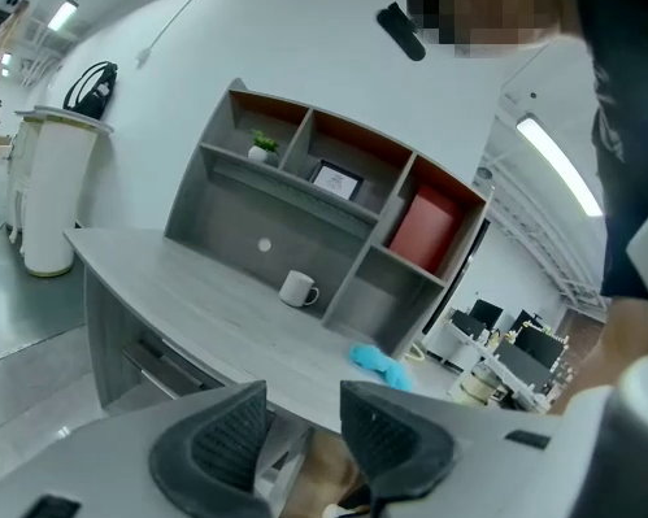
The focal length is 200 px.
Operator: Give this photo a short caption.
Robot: Gripper facing a desk with shelves
Operator: Distance from camera: which is greater, the white mug at (300, 290) or the blue cloth at (381, 368)?
Robot: the white mug
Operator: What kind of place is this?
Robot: It is an indoor room that looks like an office or lab, with white walls and bright ceiling lights.
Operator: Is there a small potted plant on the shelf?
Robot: Yes, a small green plant in a white pot sits on the shelf.
